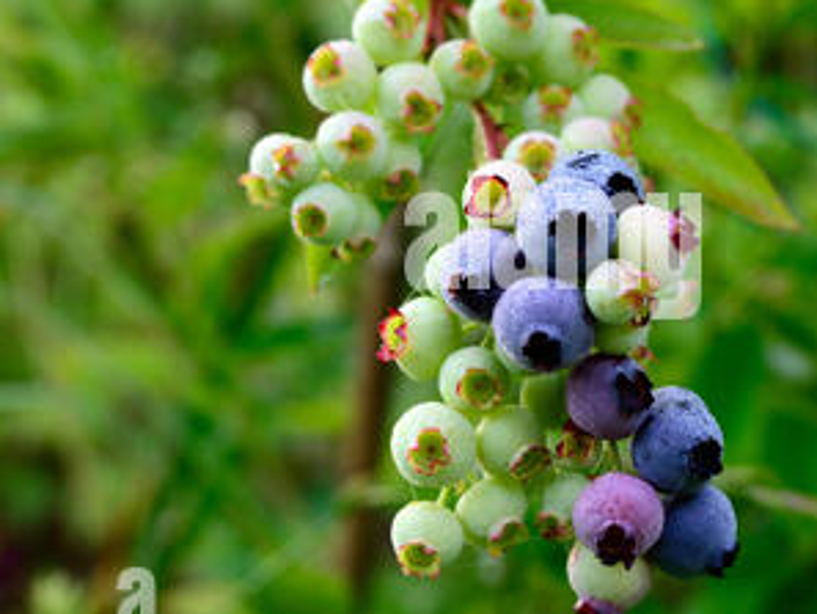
how wide would u say the purple blueberry located at (678, 441) is
Use meters. Tell me briefly.
Answer:
Probably around 0.012 metres.
Camera-to-green leaf located at (708, 161) range, in meters? Tell me briefly.
Answer:
Looks like 0.255 metres.
dist the unripe green blueberry located at (419, 337) to the purple blueberry located at (678, 441), in meters? Answer in a sentence.
Answer:
The distance is about 0.036 metres.
Find the depth of the blueberry cluster located at (557, 389). Use meters. Tell me briefly.
Answer:
About 0.217 metres from the camera.
